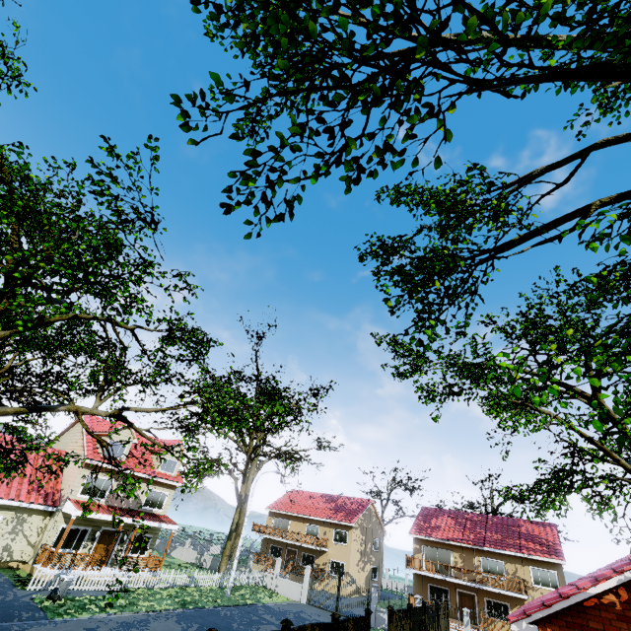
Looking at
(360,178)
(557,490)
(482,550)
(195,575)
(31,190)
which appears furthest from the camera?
(482,550)

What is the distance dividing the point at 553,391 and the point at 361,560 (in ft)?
140

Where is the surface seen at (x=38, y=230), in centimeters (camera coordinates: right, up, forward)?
(-611, 188, 697)

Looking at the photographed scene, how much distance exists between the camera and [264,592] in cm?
2747

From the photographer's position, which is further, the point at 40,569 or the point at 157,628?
the point at 40,569

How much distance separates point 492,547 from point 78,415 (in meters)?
37.6

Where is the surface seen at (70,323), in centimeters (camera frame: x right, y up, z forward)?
(-1102, -38, 1419)

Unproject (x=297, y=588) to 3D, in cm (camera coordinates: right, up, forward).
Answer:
(-161, -2410, 2789)

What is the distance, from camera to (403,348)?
127 ft

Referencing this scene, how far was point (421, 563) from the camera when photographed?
99.3 ft

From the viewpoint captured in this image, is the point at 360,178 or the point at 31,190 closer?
the point at 360,178

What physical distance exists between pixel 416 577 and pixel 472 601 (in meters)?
5.18

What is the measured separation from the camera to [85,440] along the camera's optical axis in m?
23.3

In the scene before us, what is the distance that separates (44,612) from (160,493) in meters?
12.0

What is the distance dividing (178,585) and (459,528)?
2777cm

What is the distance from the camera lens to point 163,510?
26047mm

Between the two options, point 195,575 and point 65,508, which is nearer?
point 65,508

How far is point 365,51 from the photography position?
2.51m

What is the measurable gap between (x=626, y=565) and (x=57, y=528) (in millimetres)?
28272

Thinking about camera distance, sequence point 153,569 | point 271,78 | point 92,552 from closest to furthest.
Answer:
point 271,78 < point 92,552 < point 153,569

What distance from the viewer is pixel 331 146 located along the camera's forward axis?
10.0 ft

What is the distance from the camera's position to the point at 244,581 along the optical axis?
90.3 feet

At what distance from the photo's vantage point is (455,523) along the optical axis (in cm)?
3491
